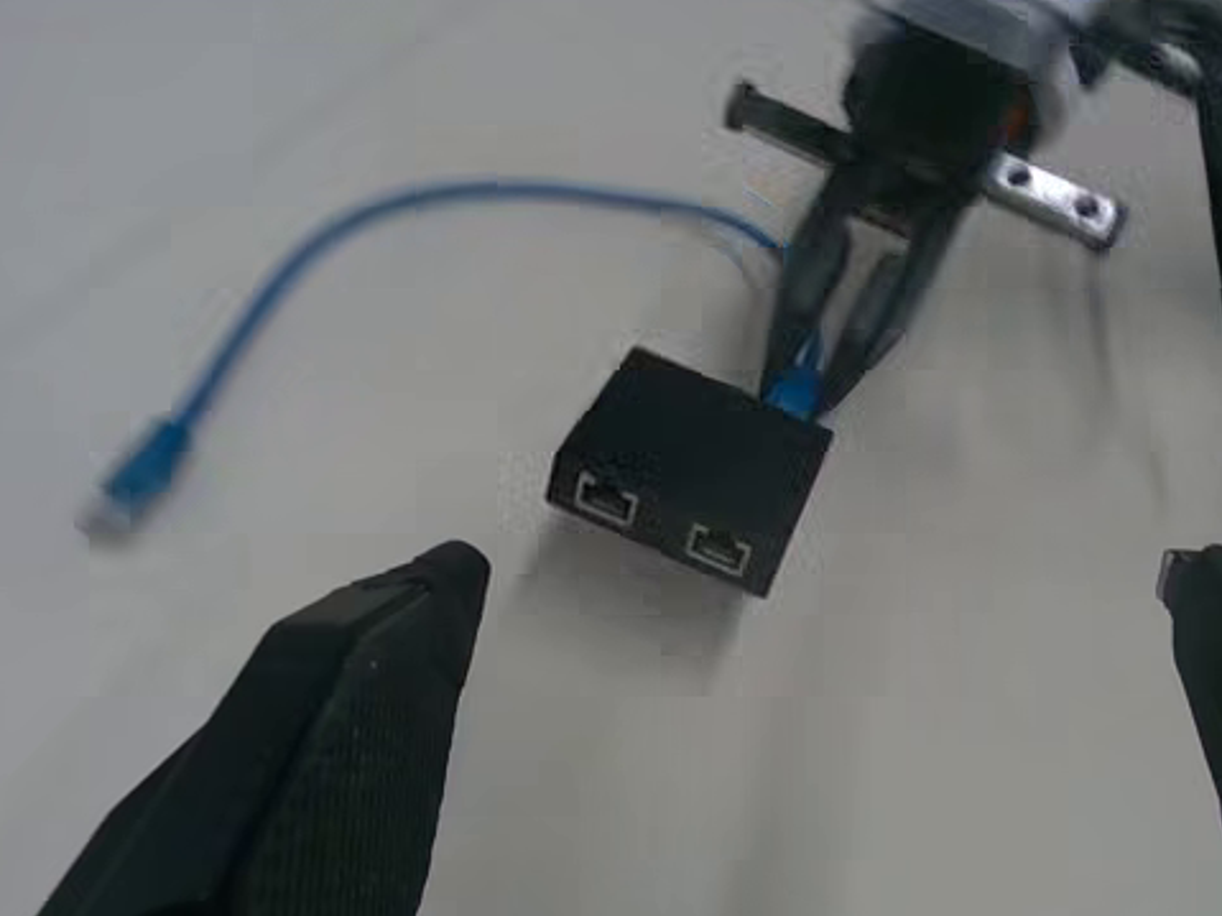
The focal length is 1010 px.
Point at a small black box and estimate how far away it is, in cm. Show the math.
Pixel: (682, 465)
Edge pixels: (582, 418), (798, 515)
Span in the image = sqrt((798 - 582)^2 + (515 - 418)^2) = 237 px
Physical span ≈ 5.8 cm
Distance = focal length * physical span / span in the image = 1010 * 5.8 / 237 = 24.7 cm
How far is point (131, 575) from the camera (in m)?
0.25
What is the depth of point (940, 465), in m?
0.32
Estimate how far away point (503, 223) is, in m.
0.38
